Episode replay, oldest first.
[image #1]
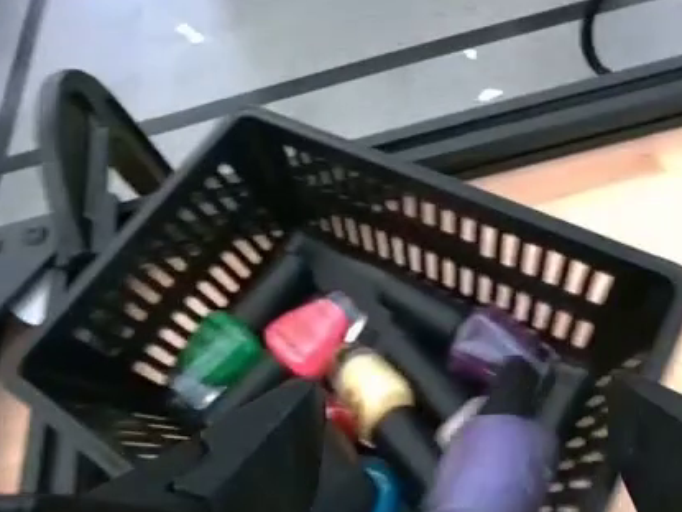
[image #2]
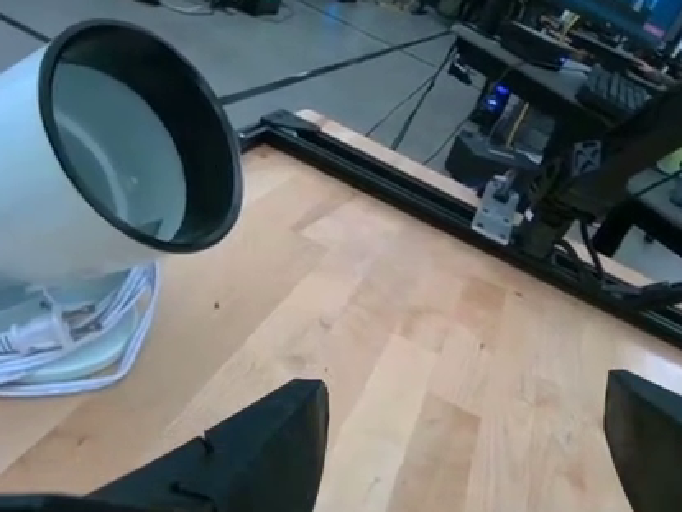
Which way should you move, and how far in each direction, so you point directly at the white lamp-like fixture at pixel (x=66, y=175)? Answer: 5.7 in left and 1.1 in up
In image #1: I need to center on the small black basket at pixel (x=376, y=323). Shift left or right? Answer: left
